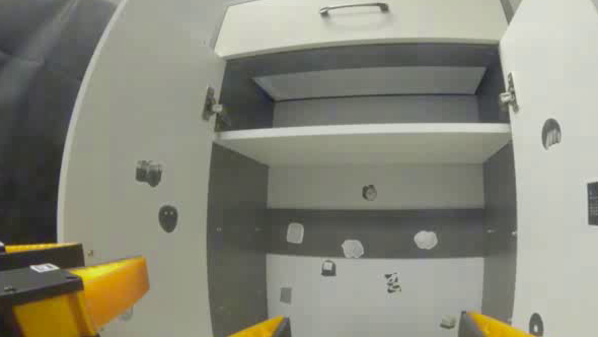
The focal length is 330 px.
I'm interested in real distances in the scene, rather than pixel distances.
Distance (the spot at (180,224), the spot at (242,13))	43.7 centimeters.
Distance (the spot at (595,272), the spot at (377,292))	52.6 centimeters.
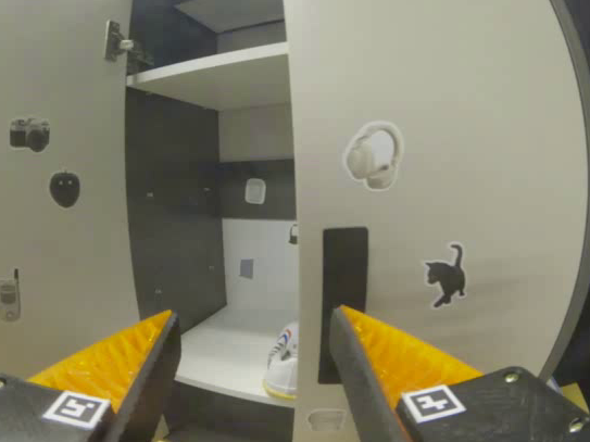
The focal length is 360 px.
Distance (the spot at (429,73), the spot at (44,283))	40.8 centimeters.
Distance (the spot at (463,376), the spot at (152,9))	56.0 centimeters.
